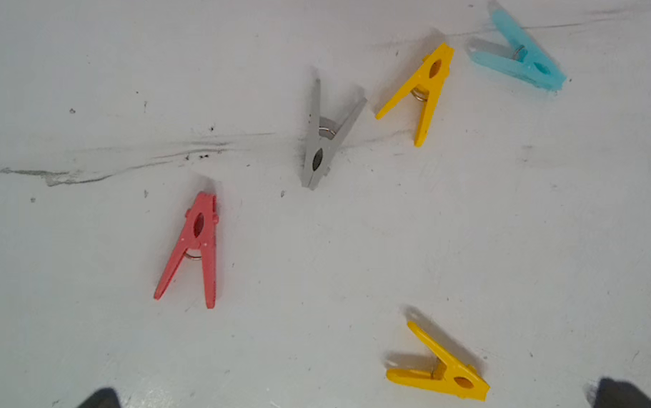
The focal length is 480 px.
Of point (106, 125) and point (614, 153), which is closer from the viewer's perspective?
point (106, 125)

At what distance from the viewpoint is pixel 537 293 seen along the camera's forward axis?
286 millimetres

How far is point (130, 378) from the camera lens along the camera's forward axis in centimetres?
27.1

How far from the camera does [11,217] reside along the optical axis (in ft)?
0.852

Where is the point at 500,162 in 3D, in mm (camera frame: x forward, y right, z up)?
(278, 103, 24)

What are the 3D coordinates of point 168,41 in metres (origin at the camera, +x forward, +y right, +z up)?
(0.257, -0.086, 0.084)

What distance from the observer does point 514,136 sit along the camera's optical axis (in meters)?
0.277

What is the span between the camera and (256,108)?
10.40 inches

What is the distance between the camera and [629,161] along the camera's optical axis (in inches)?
11.18

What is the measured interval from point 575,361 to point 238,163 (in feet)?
0.730

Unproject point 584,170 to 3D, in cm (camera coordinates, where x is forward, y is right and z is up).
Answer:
(28.2, 15.5, 2.0)

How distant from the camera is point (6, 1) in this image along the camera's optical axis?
0.819 feet

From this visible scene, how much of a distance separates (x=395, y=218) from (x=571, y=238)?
0.349 feet

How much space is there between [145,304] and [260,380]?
0.237 feet

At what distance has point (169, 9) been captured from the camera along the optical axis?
10.08 inches

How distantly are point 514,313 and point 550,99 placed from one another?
0.119 m

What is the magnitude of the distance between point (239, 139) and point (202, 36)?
57 millimetres

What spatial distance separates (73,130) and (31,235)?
5.5 centimetres

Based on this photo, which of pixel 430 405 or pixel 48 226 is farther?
pixel 430 405

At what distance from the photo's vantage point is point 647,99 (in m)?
0.282
